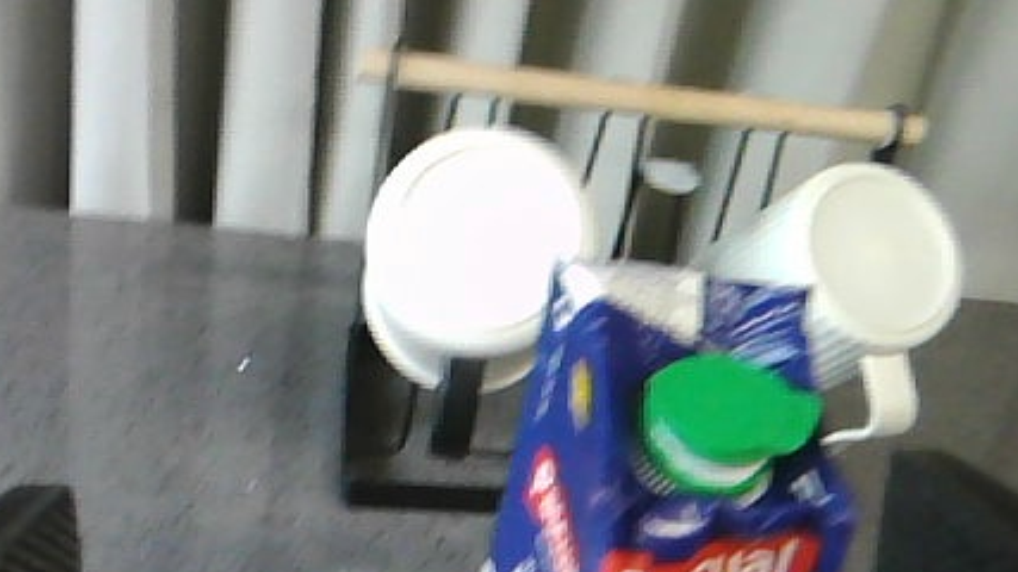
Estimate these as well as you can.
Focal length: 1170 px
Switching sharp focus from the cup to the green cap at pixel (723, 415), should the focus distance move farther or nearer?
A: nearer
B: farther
A
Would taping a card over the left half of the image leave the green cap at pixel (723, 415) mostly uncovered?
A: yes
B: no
A
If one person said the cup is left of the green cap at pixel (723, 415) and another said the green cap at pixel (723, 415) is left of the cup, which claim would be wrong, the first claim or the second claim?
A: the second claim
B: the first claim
A
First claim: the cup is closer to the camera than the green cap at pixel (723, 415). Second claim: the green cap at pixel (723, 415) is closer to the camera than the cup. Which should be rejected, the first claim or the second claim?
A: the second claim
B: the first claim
B
